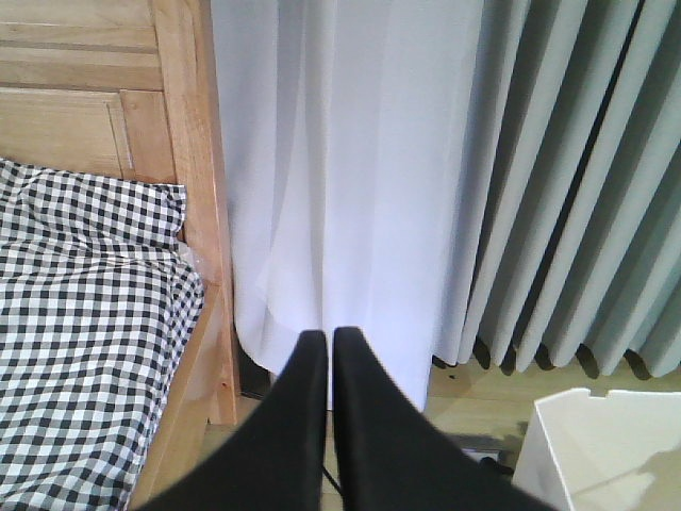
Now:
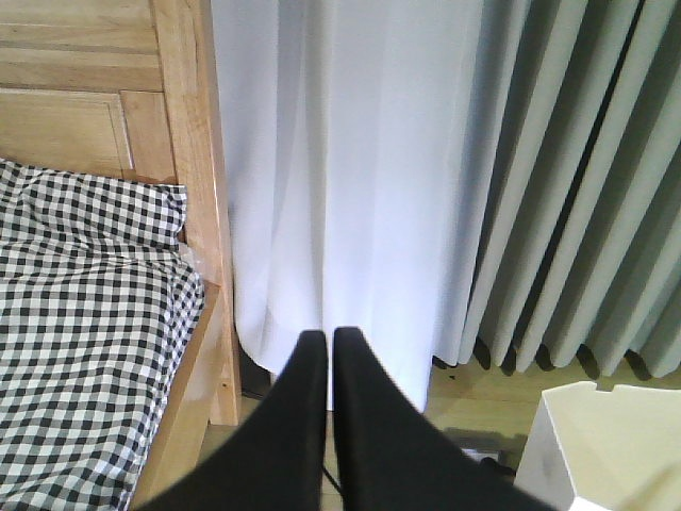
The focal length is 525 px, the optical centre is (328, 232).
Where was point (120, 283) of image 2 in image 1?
[120, 283]
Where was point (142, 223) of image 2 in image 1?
[141, 222]
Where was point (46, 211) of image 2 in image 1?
[45, 210]
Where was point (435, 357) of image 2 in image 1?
[435, 356]
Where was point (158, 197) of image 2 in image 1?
[157, 197]
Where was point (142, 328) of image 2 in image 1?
[141, 328]
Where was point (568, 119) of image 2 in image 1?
[568, 119]
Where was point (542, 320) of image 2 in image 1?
[541, 320]
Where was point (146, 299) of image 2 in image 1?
[145, 299]
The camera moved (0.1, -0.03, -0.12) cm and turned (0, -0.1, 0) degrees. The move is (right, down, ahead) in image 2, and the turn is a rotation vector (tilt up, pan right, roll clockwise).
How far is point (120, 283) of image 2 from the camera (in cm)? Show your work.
Same point in image 1: (120, 283)
Lens distortion: small
Without the rotation = (120, 283) rotated by (0, 0.1, 0) degrees = (121, 283)
Parallax in x = 121 - 120 = 1 px, too small to triangulate
Depth ≈ 70.7 cm
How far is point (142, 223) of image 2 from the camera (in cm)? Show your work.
Same point in image 1: (141, 222)
Lens distortion: small
Without the rotation = (141, 222) rotated by (0, 0.1, 0) degrees = (142, 222)
Parallax in y = 222 - 223 = -1 px, too small to triangulate
Depth ≈ 82.2 cm
